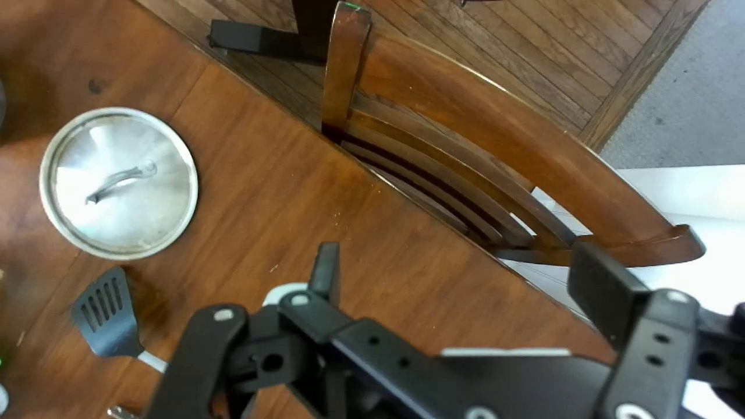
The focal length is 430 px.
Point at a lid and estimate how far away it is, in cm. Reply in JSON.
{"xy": [117, 175], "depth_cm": 53.8}
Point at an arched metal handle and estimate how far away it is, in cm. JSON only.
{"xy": [141, 172], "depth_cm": 54.3}
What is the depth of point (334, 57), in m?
0.419
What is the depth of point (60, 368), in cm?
56.2
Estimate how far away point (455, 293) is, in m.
0.604
